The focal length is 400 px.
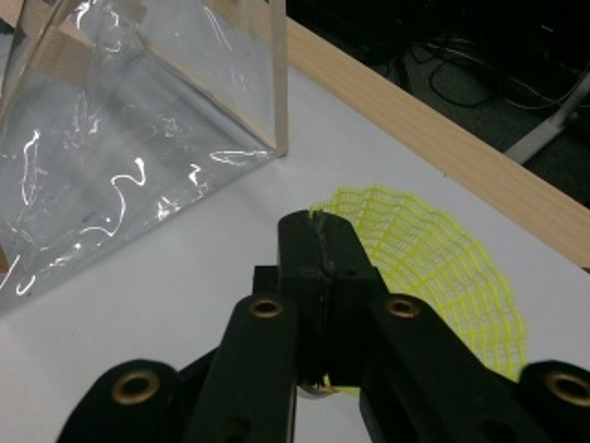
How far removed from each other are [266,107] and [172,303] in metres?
0.202

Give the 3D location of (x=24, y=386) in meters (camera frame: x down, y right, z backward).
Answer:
(0.090, -0.147, -0.210)

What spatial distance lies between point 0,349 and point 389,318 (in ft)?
0.795

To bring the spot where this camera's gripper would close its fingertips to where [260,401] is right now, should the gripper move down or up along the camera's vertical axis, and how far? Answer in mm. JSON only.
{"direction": "down", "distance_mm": 17}

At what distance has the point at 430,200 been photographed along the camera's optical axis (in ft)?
1.074

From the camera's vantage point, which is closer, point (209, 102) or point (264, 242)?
point (264, 242)

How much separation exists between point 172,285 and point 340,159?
0.570 ft

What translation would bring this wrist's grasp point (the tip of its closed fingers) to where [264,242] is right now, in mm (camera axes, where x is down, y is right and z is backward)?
(9, -26, -172)

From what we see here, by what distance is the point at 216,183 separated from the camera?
311 mm

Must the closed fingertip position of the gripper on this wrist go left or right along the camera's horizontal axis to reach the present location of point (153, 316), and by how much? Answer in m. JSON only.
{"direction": "left", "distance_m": 0.091}

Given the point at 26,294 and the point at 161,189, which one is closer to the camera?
the point at 26,294

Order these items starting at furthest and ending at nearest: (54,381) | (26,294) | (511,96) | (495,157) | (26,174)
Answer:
(511,96)
(495,157)
(26,174)
(26,294)
(54,381)

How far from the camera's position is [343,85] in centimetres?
44.5

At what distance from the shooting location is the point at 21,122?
1.060ft

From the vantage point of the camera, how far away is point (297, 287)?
8.2 cm

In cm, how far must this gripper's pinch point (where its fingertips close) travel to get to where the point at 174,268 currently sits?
17.4

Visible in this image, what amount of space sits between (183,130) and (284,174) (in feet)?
0.324

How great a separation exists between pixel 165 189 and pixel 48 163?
9.5cm

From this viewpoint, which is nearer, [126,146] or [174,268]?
[174,268]

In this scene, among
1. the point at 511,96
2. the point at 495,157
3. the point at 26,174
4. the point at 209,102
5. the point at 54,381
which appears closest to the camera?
the point at 54,381

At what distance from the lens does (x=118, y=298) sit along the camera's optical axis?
24.6 centimetres

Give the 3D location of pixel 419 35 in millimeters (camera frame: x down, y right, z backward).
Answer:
(-771, 516, -1680)

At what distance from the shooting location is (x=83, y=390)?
21.3 cm

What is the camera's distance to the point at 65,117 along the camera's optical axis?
0.334 metres

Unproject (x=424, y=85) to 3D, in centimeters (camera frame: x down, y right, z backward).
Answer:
(-52.2, 49.8, -155.8)

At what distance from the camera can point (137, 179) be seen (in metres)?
0.304

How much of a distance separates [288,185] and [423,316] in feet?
0.830
